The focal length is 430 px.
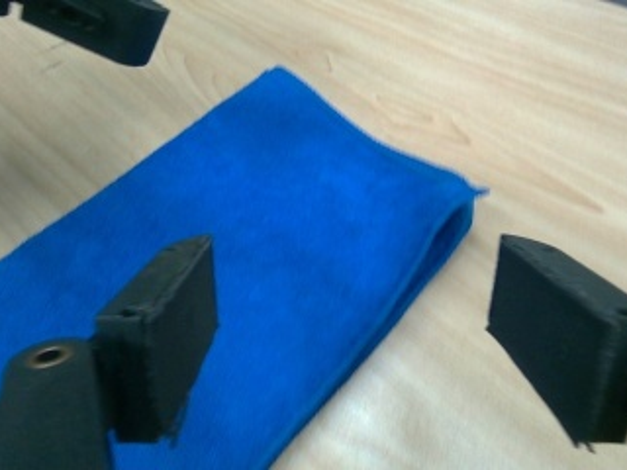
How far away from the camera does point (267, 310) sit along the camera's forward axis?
17.8cm

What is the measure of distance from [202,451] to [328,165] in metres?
0.140

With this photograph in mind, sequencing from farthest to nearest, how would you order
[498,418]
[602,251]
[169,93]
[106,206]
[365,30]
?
[365,30], [169,93], [106,206], [602,251], [498,418]

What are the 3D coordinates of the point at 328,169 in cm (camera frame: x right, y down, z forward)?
(0.8, -3.4, 21.8)

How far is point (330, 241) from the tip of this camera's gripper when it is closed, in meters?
0.082

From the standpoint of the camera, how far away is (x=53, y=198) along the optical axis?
0.220m

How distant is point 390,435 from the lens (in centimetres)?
15.1

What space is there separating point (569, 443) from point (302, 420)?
0.094 m

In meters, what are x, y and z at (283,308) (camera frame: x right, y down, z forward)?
(-0.012, 0.031, 0.178)

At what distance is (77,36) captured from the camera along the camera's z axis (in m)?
0.141

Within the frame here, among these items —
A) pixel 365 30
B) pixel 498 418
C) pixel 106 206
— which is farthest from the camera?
pixel 365 30

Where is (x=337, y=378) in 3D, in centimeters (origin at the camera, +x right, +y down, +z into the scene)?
(0.9, 5.4, 16.0)

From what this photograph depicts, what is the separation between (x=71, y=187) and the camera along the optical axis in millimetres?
224

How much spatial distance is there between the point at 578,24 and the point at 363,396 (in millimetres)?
293

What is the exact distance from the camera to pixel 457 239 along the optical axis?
0.190 meters

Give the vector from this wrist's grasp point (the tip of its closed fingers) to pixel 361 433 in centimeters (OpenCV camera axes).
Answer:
(0.7, 6.5, 4.0)

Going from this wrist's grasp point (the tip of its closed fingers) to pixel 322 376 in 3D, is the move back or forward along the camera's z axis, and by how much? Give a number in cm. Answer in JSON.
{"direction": "forward", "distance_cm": 4.9}

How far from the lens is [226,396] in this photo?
159 mm

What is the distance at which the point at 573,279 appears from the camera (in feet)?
0.253

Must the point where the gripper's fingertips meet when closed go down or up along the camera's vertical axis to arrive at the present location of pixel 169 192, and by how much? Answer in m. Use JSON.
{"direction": "up", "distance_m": 0.028}

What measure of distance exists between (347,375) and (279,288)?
46mm

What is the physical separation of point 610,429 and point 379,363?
100mm

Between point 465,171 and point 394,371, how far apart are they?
112 millimetres

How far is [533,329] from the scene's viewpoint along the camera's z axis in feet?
0.276

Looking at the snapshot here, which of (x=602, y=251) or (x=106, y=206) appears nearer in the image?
(x=602, y=251)

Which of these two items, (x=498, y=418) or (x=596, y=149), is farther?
(x=596, y=149)
